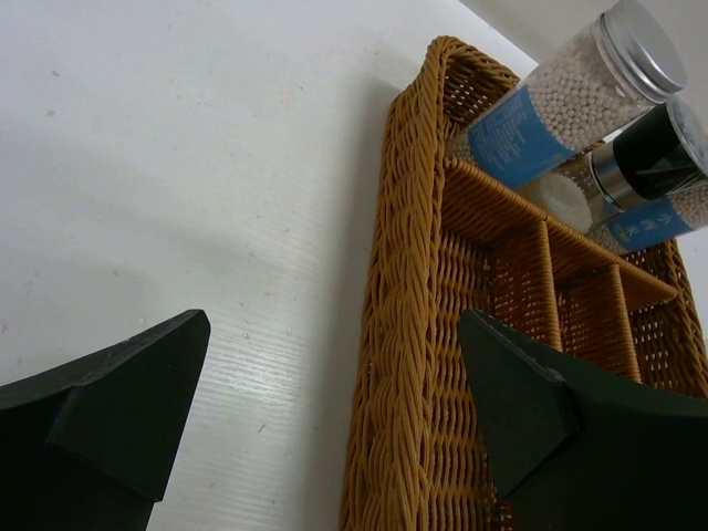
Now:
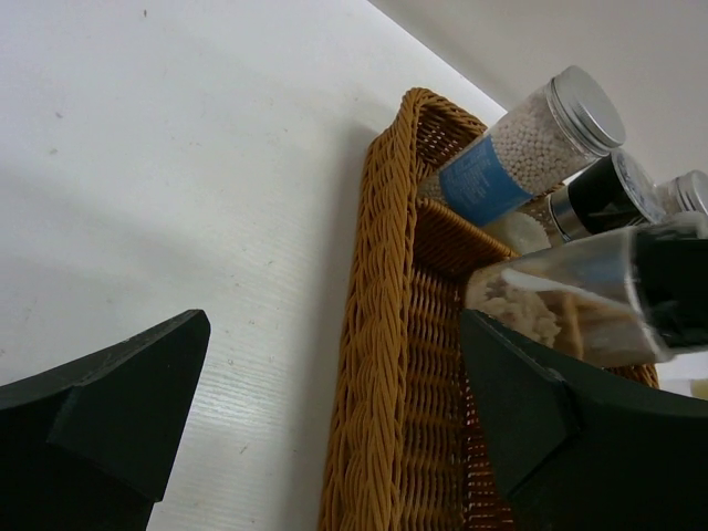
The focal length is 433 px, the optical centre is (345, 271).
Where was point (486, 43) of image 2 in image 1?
out of view
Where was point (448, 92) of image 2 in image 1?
[477, 40]
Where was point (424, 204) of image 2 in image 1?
[452, 164]
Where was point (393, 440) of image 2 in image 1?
[421, 420]
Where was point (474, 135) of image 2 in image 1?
[505, 88]
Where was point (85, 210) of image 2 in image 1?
[87, 176]
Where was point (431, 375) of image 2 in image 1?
[460, 349]
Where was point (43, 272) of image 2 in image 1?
[45, 243]
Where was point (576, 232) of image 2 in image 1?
[622, 193]
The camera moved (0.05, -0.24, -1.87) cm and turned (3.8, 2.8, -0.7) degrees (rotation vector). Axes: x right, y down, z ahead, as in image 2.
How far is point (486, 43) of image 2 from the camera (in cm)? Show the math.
Match in image 1: out of view, so can't triangulate
Depth by eye ≈ 53.8 cm
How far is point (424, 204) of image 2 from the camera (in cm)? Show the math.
Match in image 1: (452, 164)
Lens distortion: small
With the camera's turn undone = (452, 164) rotated by (-3.8, -2.8, 0.7) degrees = (430, 196)
Parallax in y = 196 - 204 = -8 px, too small to triangulate
Depth by eye ≈ 28.5 cm
